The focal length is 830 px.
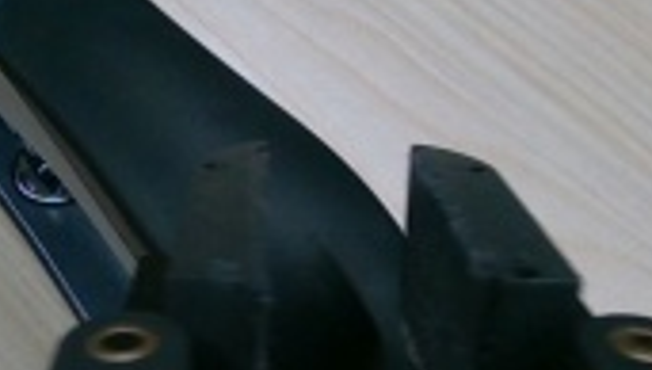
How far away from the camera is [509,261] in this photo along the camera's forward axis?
8.1 centimetres

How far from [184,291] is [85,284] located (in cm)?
12.8

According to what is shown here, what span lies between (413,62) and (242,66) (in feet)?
0.17

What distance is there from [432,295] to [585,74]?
0.19m

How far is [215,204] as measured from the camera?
0.09 m

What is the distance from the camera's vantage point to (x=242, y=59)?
0.812 ft

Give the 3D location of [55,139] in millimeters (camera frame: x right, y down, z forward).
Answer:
(-52, -9, 154)

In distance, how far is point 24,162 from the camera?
0.20 meters

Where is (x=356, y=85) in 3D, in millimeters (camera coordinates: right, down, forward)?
(9, -30, 249)

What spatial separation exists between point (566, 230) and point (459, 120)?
4.4 centimetres

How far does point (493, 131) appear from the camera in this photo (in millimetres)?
249

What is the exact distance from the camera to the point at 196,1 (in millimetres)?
255

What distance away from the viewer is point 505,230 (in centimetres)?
8.7

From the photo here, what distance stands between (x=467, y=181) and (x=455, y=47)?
17.0 cm

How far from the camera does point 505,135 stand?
24.9 cm

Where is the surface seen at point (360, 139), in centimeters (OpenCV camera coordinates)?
(0.9, -1.3, 24.1)

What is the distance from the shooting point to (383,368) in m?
0.13
